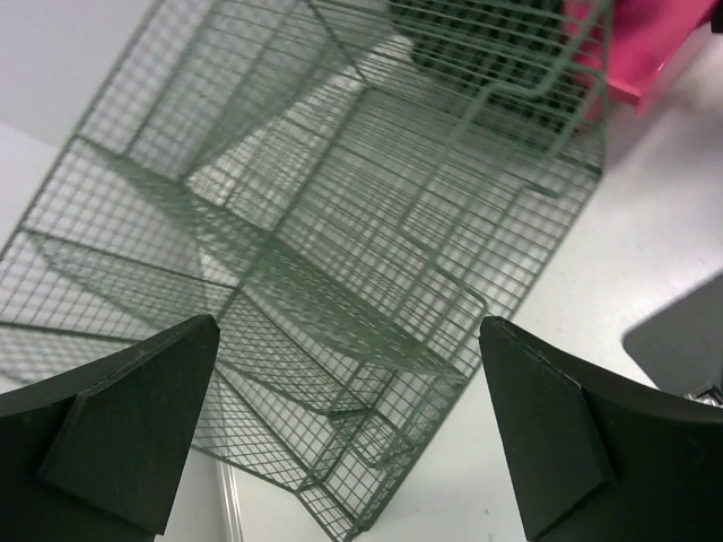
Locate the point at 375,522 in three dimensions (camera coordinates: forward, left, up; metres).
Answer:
(0.405, -0.010, -0.227)

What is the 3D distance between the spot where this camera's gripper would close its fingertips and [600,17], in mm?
206

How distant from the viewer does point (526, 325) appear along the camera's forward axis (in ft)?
1.27

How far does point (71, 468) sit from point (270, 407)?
426 millimetres

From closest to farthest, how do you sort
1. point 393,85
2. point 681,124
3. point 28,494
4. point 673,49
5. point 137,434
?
point 28,494
point 137,434
point 673,49
point 681,124
point 393,85

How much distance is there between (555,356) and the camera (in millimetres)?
104

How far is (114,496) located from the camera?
3.53 inches

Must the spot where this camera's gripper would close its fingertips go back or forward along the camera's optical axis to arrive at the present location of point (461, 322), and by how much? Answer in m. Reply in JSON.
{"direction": "forward", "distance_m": 0.266}

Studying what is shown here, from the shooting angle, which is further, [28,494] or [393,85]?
[393,85]

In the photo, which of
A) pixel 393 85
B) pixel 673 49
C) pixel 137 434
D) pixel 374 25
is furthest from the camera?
pixel 393 85

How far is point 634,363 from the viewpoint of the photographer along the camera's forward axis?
0.34 m

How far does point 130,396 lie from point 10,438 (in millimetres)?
32

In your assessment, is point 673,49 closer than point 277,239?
Yes

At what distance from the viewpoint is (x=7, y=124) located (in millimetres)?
569

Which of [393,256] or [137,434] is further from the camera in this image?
[393,256]

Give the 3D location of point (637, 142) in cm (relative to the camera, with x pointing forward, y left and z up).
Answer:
(38.3, -24.0, 11.8)

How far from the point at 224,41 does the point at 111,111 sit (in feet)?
0.96

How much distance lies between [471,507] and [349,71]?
0.49 m

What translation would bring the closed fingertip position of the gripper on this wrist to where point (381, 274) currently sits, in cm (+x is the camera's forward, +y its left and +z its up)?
(31.4, -2.3, 1.8)

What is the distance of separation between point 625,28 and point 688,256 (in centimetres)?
18.4

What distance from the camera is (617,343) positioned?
35.1 cm

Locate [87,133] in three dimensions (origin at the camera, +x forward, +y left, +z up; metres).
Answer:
(0.618, 0.393, 0.203)

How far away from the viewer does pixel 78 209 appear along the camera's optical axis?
2.058 feet

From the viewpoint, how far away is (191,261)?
24.21 inches

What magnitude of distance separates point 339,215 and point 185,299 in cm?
20.2

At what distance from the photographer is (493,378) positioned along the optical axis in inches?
5.44

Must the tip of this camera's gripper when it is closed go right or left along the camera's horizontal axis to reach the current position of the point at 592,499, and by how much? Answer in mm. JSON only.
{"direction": "right", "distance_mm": 47}
